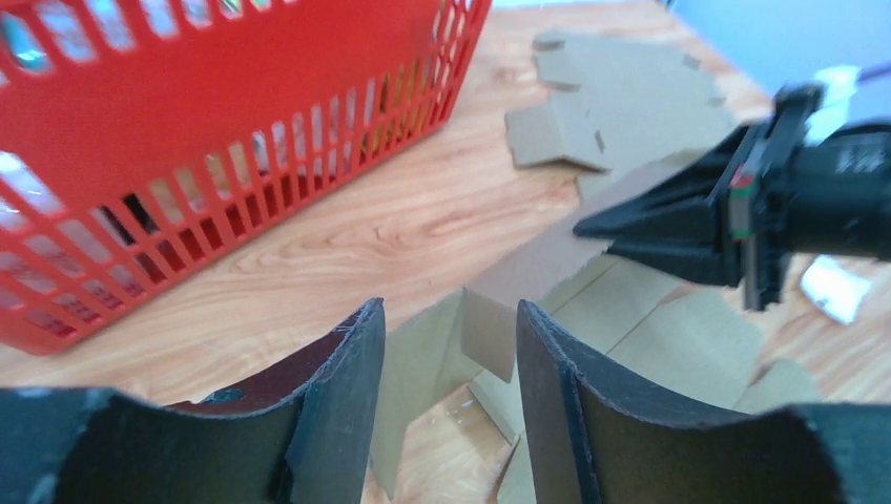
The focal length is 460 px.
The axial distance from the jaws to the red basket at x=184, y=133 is 119 mm.
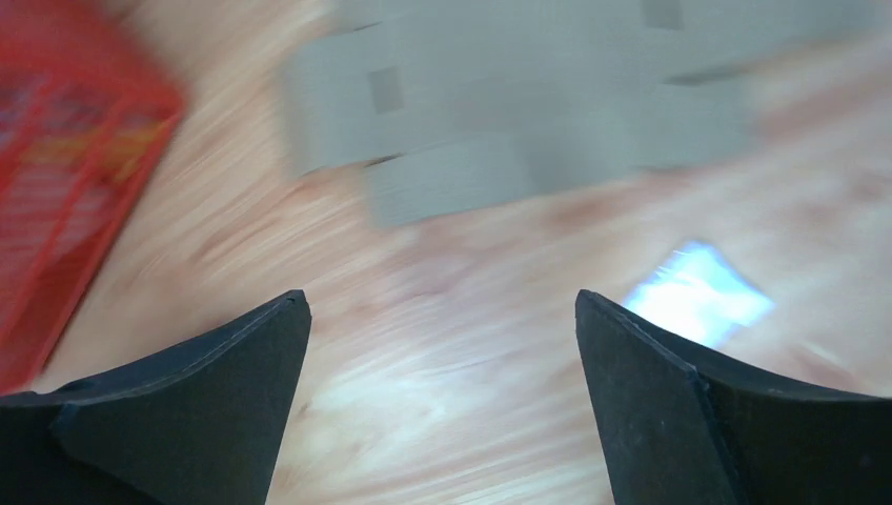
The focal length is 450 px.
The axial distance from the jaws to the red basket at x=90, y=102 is 186 mm.
